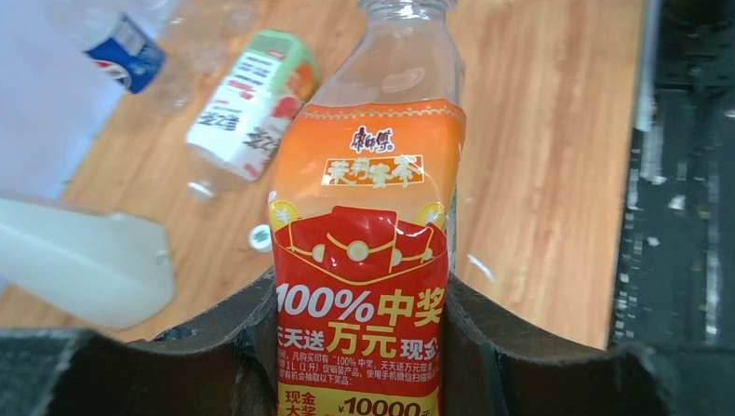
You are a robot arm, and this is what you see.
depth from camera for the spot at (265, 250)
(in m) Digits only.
0.447
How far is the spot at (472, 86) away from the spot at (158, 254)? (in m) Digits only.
0.413
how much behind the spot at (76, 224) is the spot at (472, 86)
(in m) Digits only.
0.092
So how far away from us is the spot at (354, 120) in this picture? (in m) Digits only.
0.100
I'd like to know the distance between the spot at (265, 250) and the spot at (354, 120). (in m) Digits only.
0.371
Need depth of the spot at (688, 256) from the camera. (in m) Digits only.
0.339
